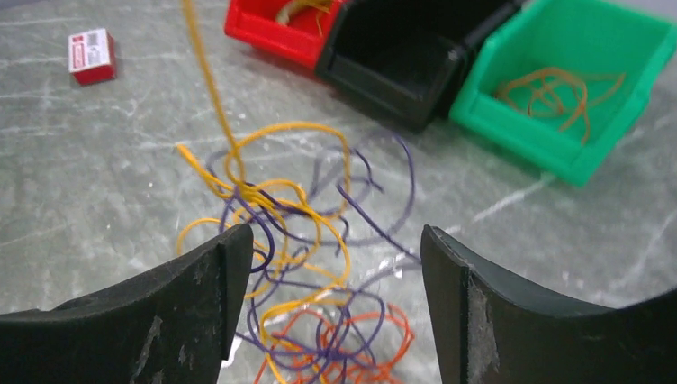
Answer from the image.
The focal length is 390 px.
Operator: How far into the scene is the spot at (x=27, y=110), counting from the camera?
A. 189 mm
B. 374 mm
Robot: B. 374 mm
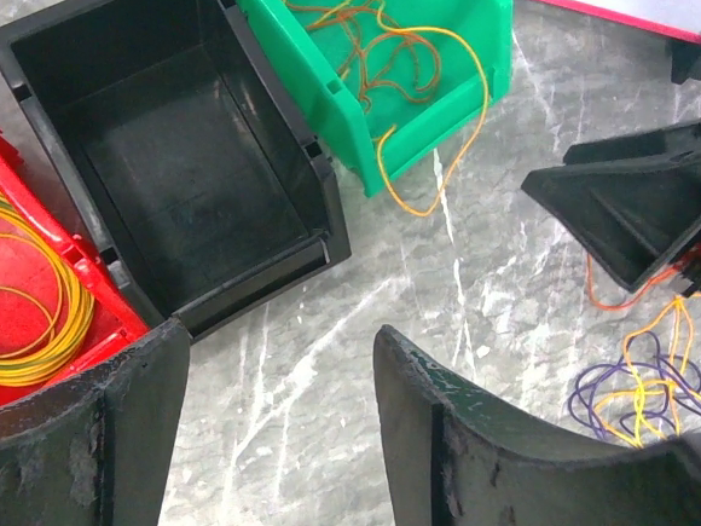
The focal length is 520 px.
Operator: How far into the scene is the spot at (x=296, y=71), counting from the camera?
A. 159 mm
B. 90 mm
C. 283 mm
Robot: C. 283 mm
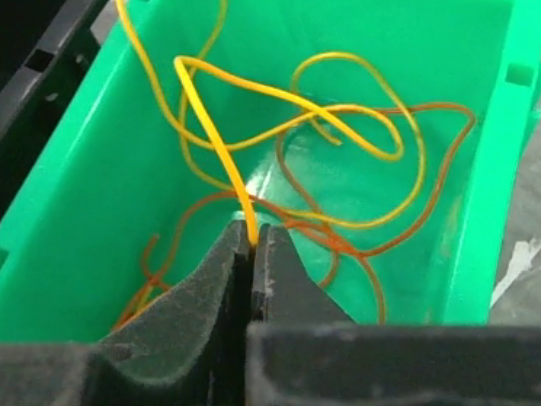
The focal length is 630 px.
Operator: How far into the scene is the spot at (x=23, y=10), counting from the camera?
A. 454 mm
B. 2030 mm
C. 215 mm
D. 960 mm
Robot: C. 215 mm
